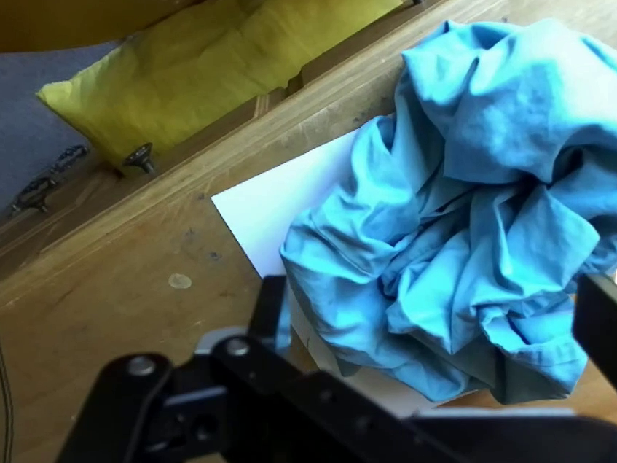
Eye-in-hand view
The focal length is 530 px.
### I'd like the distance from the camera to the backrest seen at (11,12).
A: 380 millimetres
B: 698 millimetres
A

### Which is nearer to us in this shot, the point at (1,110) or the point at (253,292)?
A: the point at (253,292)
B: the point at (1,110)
A

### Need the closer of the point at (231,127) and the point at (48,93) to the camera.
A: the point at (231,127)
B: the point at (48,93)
A

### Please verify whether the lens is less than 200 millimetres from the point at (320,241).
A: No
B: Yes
A

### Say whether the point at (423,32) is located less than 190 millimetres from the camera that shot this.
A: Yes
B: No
B

